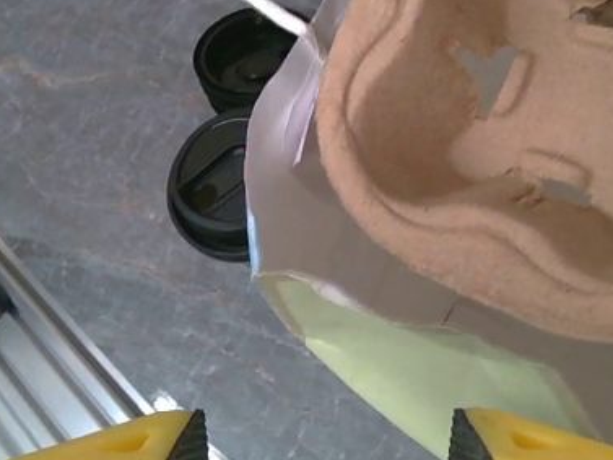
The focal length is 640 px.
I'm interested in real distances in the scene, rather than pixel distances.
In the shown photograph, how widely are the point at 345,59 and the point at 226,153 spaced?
0.214 meters

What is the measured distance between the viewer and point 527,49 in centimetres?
15.2

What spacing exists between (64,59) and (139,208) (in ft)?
0.609

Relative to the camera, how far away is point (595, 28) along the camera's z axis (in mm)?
145

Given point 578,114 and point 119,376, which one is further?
point 119,376

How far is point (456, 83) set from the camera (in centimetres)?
14.9

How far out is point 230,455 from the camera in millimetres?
410

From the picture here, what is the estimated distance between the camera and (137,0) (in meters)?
0.575

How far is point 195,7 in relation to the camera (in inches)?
21.63

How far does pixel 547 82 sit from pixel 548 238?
0.050m

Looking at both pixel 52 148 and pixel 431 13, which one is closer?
pixel 431 13

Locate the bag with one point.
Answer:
(449, 374)

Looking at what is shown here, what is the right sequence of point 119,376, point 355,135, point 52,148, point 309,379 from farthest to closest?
1. point 52,148
2. point 119,376
3. point 309,379
4. point 355,135

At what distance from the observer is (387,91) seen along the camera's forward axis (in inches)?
5.36

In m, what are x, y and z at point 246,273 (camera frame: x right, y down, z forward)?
(-0.042, 0.030, 0.449)

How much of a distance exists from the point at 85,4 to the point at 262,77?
25.4 cm

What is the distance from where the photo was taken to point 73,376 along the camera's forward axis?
0.464m

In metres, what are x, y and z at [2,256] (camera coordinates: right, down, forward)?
(-0.246, 0.021, 0.522)
